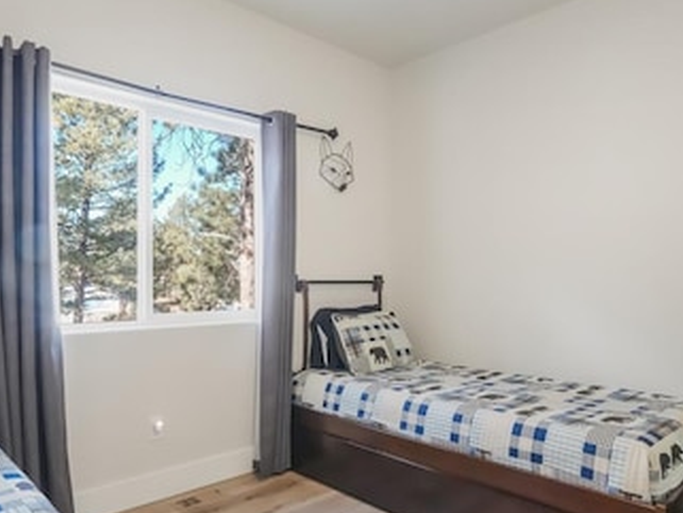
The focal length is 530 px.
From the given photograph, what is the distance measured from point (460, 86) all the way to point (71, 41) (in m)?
2.31

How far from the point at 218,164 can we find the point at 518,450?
220 cm

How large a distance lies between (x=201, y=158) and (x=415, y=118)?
5.32 feet

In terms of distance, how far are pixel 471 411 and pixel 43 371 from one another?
1.81m

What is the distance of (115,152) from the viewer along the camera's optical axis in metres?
2.72

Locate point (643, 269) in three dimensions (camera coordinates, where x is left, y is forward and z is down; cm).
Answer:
(-157, 272, 7)

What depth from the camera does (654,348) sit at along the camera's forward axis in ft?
8.73

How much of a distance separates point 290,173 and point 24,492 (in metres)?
2.13

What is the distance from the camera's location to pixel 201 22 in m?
2.95

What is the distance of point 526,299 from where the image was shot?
3.20 meters

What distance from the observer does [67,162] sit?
8.44 feet

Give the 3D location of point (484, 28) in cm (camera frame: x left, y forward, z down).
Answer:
(-90, 340, -143)

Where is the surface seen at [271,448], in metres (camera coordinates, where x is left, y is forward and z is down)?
(0.39, 2.98, 1.08)

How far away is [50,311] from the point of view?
7.42 feet

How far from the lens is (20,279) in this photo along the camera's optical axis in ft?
7.18

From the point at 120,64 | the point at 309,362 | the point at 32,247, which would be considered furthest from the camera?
the point at 309,362

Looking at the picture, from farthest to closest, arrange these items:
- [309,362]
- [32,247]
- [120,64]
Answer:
[309,362] → [120,64] → [32,247]

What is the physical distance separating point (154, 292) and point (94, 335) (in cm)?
39

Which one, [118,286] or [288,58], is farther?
[288,58]

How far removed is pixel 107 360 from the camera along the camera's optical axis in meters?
2.56

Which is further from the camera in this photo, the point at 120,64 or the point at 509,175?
the point at 509,175

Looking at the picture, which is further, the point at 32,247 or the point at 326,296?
the point at 326,296

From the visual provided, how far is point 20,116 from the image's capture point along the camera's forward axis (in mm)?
2231
